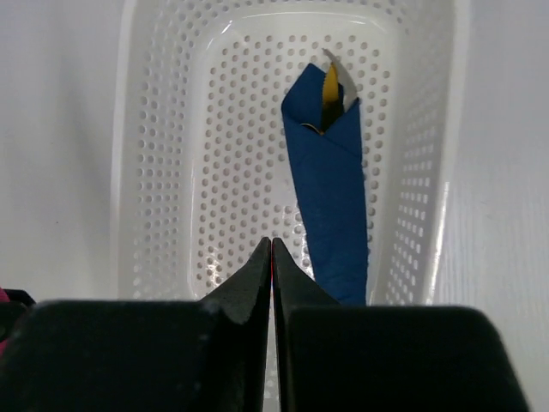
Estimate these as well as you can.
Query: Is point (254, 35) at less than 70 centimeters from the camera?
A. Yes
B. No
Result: A. Yes
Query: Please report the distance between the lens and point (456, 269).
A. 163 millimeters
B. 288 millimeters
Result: B. 288 millimeters
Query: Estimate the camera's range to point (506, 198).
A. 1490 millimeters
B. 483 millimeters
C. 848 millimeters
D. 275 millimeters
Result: D. 275 millimeters
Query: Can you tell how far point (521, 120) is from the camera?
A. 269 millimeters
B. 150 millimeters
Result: A. 269 millimeters
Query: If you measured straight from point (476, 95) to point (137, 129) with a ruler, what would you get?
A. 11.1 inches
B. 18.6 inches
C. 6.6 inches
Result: A. 11.1 inches
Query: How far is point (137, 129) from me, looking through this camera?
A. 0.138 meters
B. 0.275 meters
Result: B. 0.275 meters
